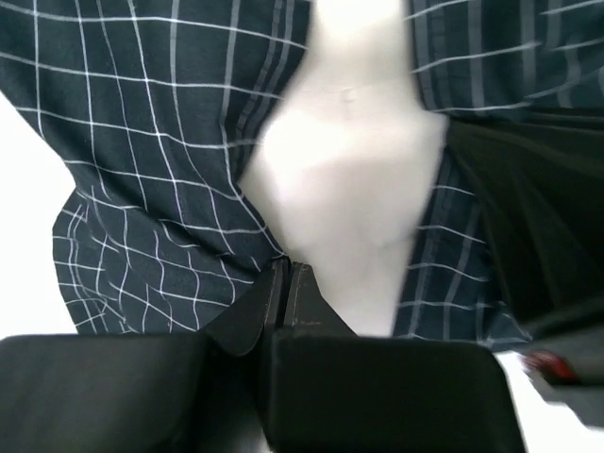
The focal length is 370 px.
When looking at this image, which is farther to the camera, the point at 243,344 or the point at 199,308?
the point at 199,308

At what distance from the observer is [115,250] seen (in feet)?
0.55

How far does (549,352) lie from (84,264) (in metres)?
0.20

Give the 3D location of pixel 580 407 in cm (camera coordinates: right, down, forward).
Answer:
(7.1, 4.5, 9.4)

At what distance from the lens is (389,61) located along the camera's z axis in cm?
13.0

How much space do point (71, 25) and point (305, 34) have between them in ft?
0.27

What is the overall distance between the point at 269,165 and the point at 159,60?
0.163 ft

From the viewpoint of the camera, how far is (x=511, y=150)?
11.2cm

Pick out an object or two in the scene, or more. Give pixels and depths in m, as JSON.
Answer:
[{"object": "soft cream plain-fabric pillow", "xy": [349, 189], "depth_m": 0.144}]

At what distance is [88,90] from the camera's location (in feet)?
0.44

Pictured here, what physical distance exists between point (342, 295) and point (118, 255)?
0.335 feet

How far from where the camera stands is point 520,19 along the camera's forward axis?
11.6 cm

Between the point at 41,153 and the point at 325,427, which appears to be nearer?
the point at 325,427

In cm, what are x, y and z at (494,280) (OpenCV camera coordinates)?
(8.0, 2.1, 15.3)

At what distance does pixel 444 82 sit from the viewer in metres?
0.13

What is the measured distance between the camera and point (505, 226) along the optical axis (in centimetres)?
12.5

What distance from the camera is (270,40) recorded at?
11.5cm

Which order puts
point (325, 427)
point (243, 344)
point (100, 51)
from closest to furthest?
point (325, 427) → point (243, 344) → point (100, 51)
